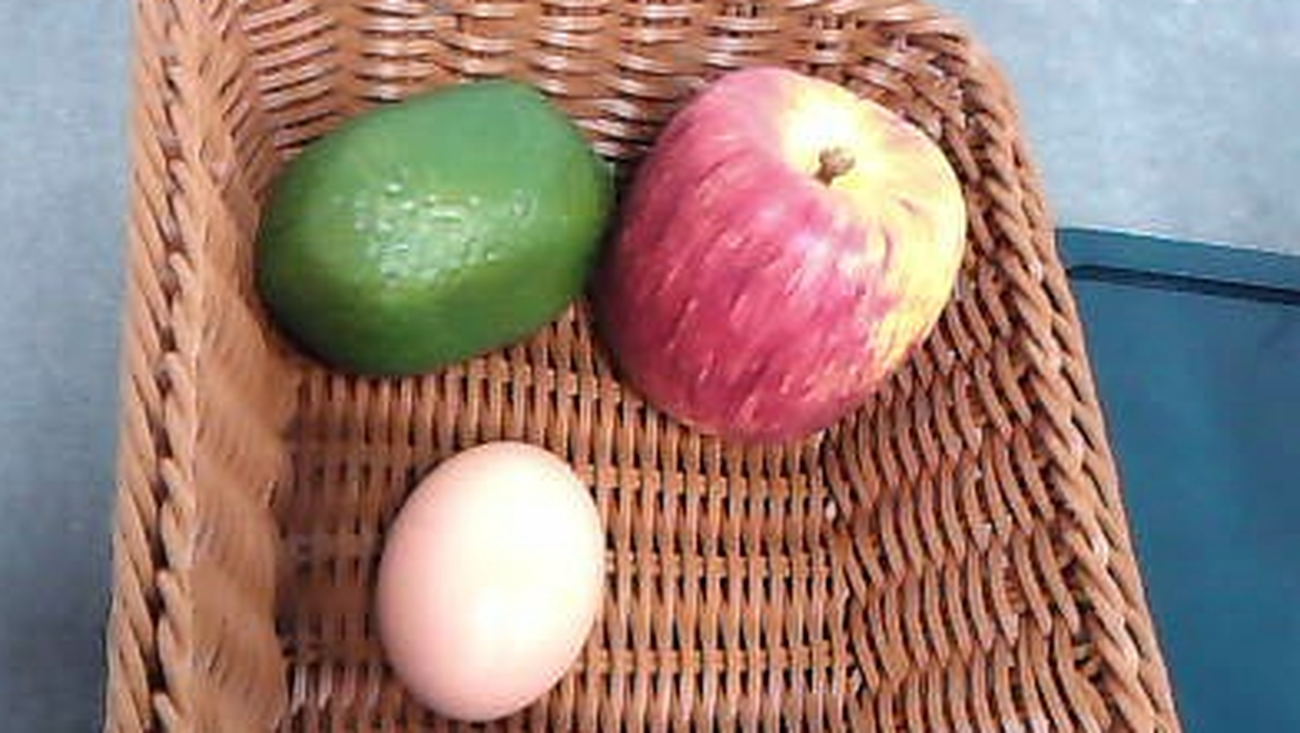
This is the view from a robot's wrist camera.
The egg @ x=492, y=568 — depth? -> 28.4cm.
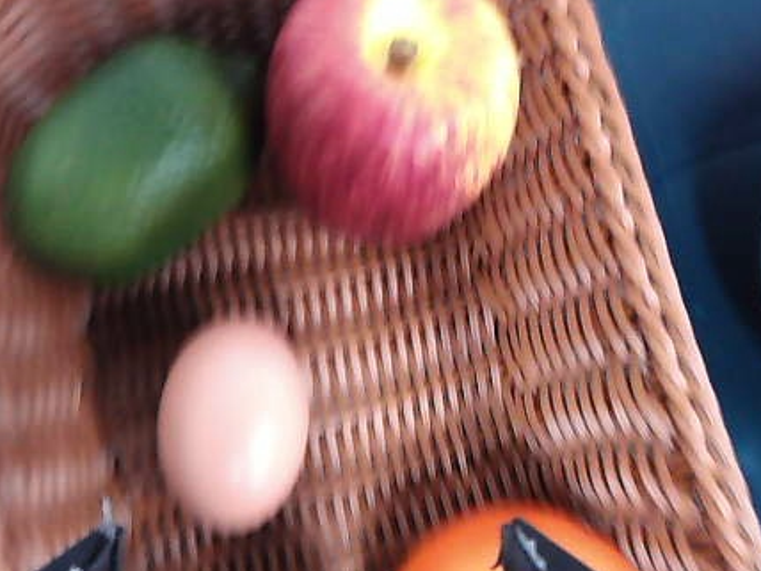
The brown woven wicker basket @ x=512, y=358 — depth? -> 26.2cm.
